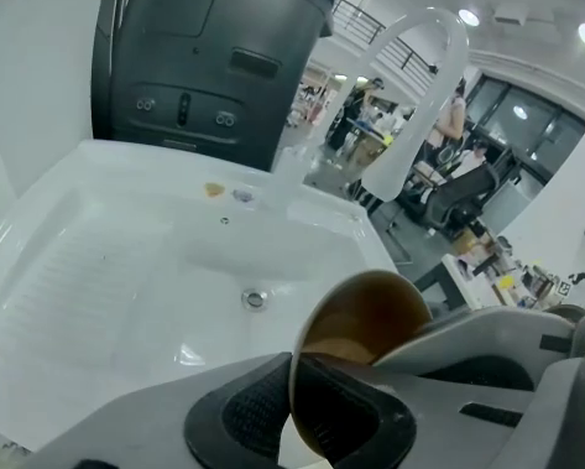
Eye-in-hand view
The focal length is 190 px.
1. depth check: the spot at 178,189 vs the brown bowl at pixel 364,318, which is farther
spot at 178,189
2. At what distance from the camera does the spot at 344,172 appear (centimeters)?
250.1
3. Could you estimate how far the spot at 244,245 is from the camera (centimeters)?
38.1
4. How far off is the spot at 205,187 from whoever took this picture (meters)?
0.339
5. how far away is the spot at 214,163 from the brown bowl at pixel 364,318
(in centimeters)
38.5
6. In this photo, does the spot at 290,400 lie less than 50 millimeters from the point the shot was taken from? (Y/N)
N.
